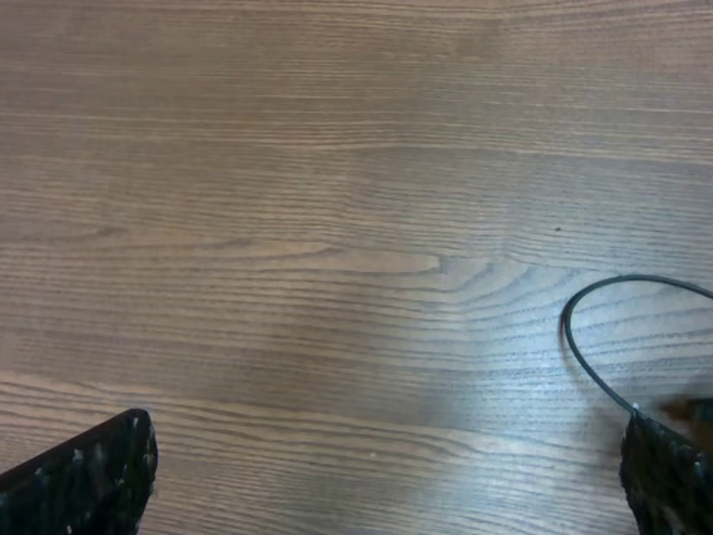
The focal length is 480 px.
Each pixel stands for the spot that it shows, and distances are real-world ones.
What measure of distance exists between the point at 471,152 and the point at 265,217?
170 millimetres

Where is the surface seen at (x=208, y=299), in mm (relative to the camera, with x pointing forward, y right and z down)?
(379, -112, 24)

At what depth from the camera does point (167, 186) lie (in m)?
0.406

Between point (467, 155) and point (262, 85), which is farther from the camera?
point (262, 85)

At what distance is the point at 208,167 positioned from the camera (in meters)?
0.404

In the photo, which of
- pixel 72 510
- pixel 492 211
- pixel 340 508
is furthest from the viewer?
pixel 492 211

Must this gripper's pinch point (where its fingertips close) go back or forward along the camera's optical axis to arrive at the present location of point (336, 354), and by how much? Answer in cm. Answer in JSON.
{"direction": "forward", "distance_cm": 26.0}

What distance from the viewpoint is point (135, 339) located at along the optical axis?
380 mm

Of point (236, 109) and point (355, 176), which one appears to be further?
point (236, 109)

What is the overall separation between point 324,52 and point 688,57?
29.7 centimetres

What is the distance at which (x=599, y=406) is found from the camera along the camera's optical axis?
319mm

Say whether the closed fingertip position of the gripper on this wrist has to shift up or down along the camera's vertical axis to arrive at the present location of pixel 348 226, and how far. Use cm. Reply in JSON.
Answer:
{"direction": "up", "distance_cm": 6.5}

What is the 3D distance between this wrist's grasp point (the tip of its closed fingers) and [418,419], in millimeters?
255

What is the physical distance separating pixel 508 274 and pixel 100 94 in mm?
378

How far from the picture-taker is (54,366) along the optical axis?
1.264 ft

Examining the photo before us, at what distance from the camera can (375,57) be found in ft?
1.328

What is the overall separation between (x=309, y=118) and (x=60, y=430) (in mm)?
305

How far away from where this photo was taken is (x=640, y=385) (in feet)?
1.044

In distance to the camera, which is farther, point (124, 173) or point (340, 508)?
point (124, 173)

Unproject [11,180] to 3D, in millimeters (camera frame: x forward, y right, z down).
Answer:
(428, -290, -73)

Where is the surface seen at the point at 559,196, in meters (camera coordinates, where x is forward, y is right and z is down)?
(0.356, 0.154, -0.054)

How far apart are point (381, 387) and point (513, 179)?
0.610 ft

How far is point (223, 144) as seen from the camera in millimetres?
407

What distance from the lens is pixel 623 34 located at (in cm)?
37.7

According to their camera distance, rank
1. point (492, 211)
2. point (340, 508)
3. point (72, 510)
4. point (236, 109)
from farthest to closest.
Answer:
1. point (236, 109)
2. point (492, 211)
3. point (340, 508)
4. point (72, 510)

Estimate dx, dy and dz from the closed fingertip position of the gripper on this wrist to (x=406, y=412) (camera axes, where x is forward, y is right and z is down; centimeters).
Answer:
(24.3, 2.9, 6.8)

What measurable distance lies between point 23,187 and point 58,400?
0.182m
